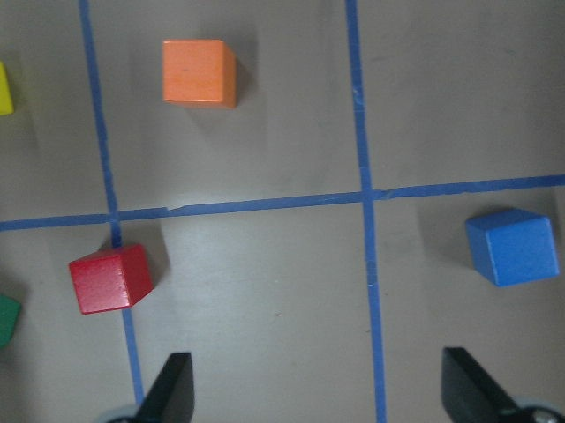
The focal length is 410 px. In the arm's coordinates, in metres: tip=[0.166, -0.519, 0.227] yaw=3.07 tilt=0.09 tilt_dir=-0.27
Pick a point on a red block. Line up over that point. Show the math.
Red block: pixel (110, 278)
Going straight down, the gripper lands at: (320, 254)
Gap right in the image ≈ -0.183 m
Gap up in the image ≈ -0.012 m
Image right, in the arm's axes = (cos(yaw), sin(yaw)) = (cos(3.07), sin(3.07)) = (-0.997, 0.072)
Image up, in the arm's axes = (-sin(yaw), cos(yaw)) = (-0.072, -0.997)
Move = gap right × image right + gap up × image up = -0.183 × (-0.997, 0.072) + (-0.012) × (-0.072, -0.997) = (0.183, -0.001) m
New position = tip + move = (0.166, -0.519) + (0.183, -0.001) = (0.349, -0.520) m
Length of the move = √(0.183² + (-0.001)²) = 0.183 m
Already lined up (within 0.02 m)? 0.183 ≥ 0.02, so no
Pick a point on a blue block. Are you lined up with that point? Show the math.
Blue block: pixel (510, 242)
Going straight down, the gripper lands at: (320, 254)
Gap right in the image ≈ 0.151 m
Gap up in the image ≈ 0.018 m
Image right, in the arm's axes = (cos(yaw), sin(yaw)) = (cos(3.07), sin(3.07)) = (-0.997, 0.072)
Image up, in the arm's axes = (-sin(yaw), cos(yaw)) = (-0.072, -0.997)
Move = gap right × image right + gap up × image up = 0.151 × (-0.997, 0.072) + 0.018 × (-0.072, -0.997) = (-0.152, -0.007) m
New position = tip + move = (0.166, -0.519) + (-0.152, -0.007) = (0.014, -0.526) m
Length of the move = √((-0.152)² + (-0.007)²) = 0.152 m
Lined up (within 0.02 m)? 0.152 ≥ 0.02, so no
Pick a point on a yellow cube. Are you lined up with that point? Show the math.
Yellow cube: pixel (6, 107)
Going straight down, the gripper lands at: (320, 254)
Gap right in the image ≈ -0.294 m
Gap up in the image ≈ 0.145 m
Image right, in the arm's axes = (cos(yaw), sin(yaw)) = (cos(3.07), sin(3.07)) = (-0.997, 0.072)
Image up, in the arm's axes = (-sin(yaw), cos(yaw)) = (-0.072, -0.997)
Move = gap right × image right + gap up × image up = -0.294 × (-0.997, 0.072) + 0.145 × (-0.072, -0.997) = (0.283, -0.166) m
New position = tip + move = (0.166, -0.519) + (0.283, -0.166) = (0.449, -0.685) m
Length of the move = √(0.283² + (-0.166)²) = 0.328 m
Lined up (within 0.02 m)? 0.328 ≥ 0.02, so no
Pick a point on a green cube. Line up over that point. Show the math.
Green cube: pixel (11, 307)
Going straight down, the gripper lands at: (320, 254)
Gap right in the image ≈ -0.315 m
Gap up in the image ≈ -0.054 m
Image right, in the arm's axes = (cos(yaw), sin(yaw)) = (cos(3.07), sin(3.07)) = (-0.997, 0.072)
Image up, in the arm's axes = (-sin(yaw), cos(yaw)) = (-0.072, -0.997)
Move = gap right × image right + gap up × image up = -0.315 × (-0.997, 0.072) + (-0.054) × (-0.072, -0.997) = (0.318, 0.031) m
New position = tip + move = (0.166, -0.519) + (0.318, 0.031) = (0.484, -0.488) m
Length of the move = √(0.318² + 0.031²) = 0.320 m
Already lined up (within 0.02 m)? 0.320 ≥ 0.02, so no
